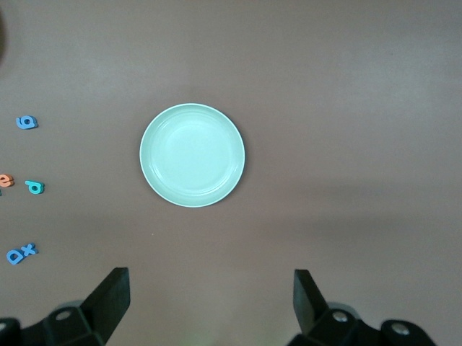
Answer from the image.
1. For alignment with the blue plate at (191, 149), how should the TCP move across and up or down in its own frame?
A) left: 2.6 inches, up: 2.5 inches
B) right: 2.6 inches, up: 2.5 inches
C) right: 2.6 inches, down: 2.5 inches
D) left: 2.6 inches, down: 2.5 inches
A
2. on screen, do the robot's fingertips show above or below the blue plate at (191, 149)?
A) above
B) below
B
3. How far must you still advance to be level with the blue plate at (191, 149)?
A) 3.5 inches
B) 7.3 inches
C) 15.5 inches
C
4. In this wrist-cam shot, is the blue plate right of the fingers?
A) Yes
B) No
B
